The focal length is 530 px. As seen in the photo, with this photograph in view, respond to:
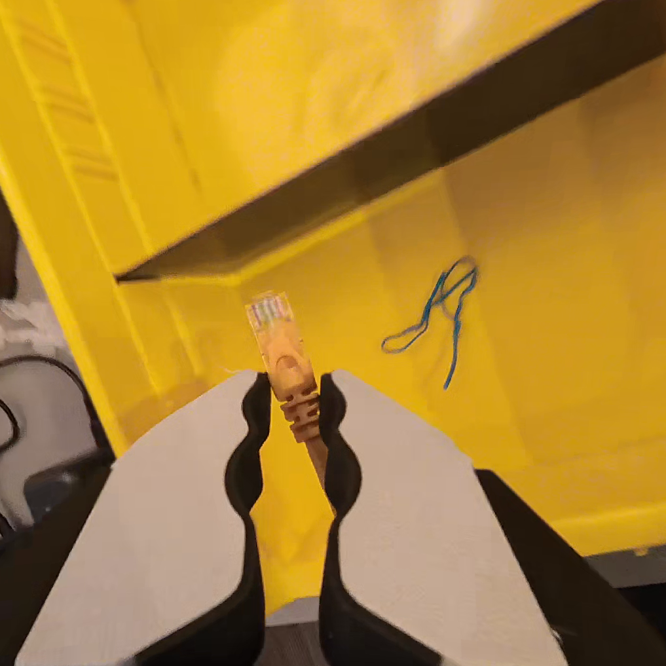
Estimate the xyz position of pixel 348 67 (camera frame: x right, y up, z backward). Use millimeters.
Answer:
(4, 103, -235)

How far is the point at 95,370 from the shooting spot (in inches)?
6.78

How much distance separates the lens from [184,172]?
25.7cm

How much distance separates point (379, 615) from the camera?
0.208 ft

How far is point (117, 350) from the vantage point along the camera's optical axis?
18.3cm

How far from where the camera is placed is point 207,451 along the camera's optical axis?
0.307ft

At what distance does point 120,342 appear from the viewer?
18.6cm

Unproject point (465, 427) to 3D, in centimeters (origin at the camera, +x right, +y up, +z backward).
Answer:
(5.7, -4.3, -23.1)

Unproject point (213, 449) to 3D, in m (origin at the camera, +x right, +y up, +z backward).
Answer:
(-0.023, -0.022, -0.094)

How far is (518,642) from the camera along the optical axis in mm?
62

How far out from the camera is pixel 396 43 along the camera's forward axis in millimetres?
228

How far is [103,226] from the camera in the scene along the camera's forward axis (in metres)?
0.199
